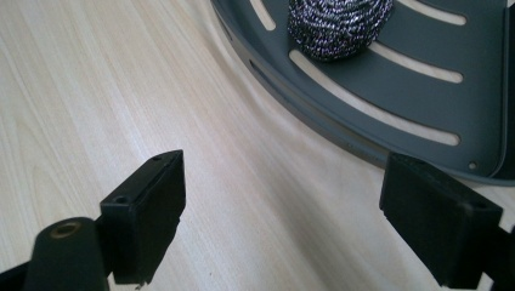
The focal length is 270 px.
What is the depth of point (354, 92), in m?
0.170
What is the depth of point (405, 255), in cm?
14.9
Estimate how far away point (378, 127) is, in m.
0.164
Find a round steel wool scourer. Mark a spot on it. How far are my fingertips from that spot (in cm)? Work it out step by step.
Where the fingertips would meet: at (277, 160), depth ≈ 11.2 cm
Round steel wool scourer: at (335, 27), depth ≈ 14.3 cm
Ahead = object depth - fingertip depth = 14.3 - 11.2 = 3.1 cm
Right of the fingertips ≈ 3.4 cm
Down from the fingertips ≈ -7.1 cm
Total distance = sqrt(ahead^2 + right^2 + down^2) = sqrt(3.1^2 + 3.4^2 + (-7.1)^2) = 8.5 cm
